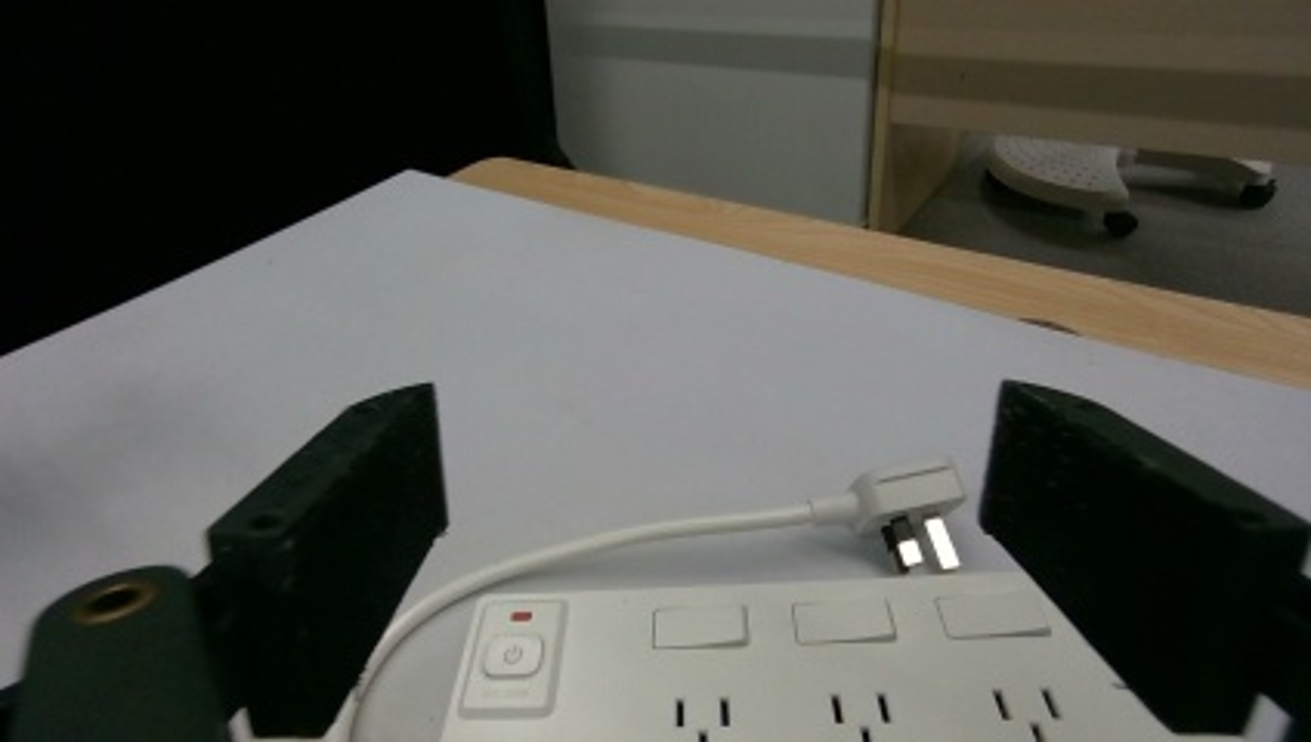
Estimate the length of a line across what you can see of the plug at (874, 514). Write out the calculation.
Actual size ~ 4.6 cm
Edge pixels: (814, 514), (944, 514)
Size in the image = 944 - 814 = 130 px
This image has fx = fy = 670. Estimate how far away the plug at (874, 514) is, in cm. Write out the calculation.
Depth = focal length * actual size / size in the image = 670 * 4.6 / 130 = 23.7 cm
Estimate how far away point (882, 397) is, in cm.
31.7
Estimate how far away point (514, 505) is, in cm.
29.2
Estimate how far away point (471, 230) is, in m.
0.520
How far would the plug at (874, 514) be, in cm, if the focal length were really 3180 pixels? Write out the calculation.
Depth = focal length * actual size / size in the image = 3180 * 4.6 / 130 = 112.5 cm
